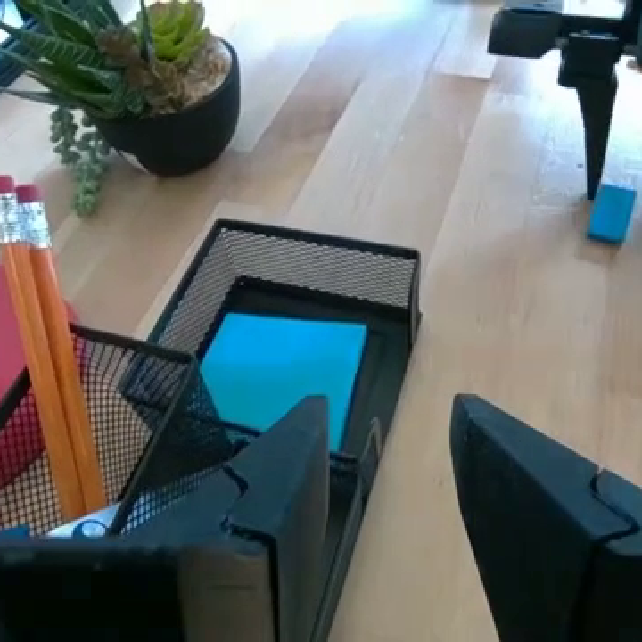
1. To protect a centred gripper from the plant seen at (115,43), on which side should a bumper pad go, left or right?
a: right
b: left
b: left
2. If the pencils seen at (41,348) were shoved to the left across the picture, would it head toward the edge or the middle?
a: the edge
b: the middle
a: the edge
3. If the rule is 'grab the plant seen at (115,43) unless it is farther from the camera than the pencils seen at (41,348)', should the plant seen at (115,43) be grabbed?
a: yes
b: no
b: no
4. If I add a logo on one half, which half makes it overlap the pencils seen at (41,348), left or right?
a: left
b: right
a: left
